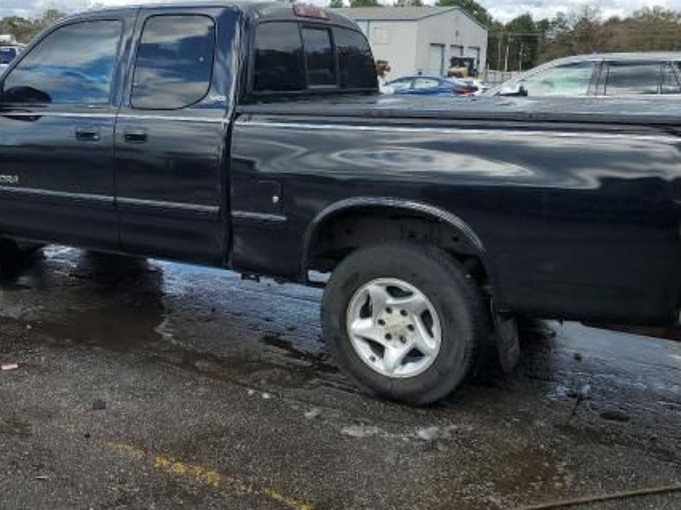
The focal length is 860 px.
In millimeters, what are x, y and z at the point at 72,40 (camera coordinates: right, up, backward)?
(-1651, 1320, -5207)

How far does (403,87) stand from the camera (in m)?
24.6

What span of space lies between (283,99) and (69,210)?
1.46m

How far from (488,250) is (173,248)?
6.15ft

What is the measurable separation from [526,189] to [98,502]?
214 cm

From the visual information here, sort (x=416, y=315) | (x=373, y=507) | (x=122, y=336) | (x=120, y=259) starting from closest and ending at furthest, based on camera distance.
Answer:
(x=373, y=507), (x=416, y=315), (x=122, y=336), (x=120, y=259)

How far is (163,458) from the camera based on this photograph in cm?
364

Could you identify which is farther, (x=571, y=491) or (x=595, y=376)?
(x=595, y=376)

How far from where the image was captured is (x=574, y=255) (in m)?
3.67

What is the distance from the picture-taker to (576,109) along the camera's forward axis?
380cm

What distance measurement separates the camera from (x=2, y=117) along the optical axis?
212 inches

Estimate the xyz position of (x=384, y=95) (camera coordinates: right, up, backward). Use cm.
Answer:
(29, 107, -575)

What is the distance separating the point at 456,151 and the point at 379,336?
0.99 metres

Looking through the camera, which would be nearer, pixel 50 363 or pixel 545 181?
pixel 545 181

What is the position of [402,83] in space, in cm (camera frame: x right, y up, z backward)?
(177, 494, -2475)

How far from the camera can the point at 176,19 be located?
4.81m

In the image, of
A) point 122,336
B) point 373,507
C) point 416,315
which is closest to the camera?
point 373,507

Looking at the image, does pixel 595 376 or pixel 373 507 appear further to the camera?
pixel 595 376

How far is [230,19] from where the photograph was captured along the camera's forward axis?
464 centimetres

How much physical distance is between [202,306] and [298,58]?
6.00ft

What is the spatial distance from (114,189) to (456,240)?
6.72 feet

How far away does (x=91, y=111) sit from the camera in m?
4.99

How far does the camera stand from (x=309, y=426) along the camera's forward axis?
3.99 meters
